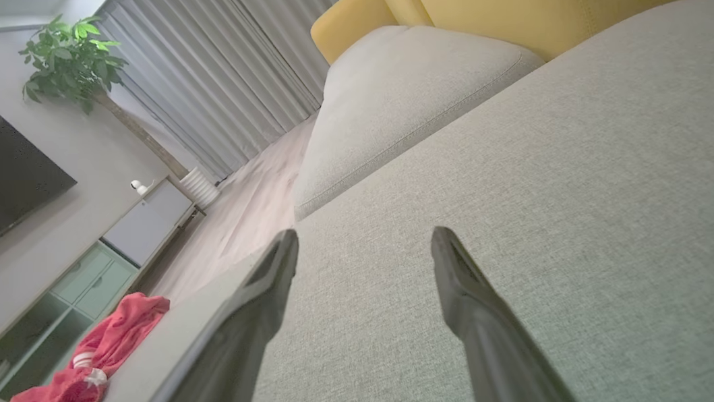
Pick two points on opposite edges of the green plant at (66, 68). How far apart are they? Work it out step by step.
Real size ~ 74.7 cm
Edge pixels: (31, 99), (101, 39)
Size in the image = sqrt((101 - 31)**2 + (99 - 39)**2) = 92 px
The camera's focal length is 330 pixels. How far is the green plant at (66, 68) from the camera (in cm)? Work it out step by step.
Distance = focal length * real size / size in the image = 330 * 74.7 / 92 = 267.9 cm
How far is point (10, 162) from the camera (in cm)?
212.9
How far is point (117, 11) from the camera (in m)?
3.24
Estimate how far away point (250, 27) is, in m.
3.38
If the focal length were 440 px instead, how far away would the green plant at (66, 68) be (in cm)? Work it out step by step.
Distance = focal length * real size / size in the image = 440 * 74.7 / 92 = 357.3 cm
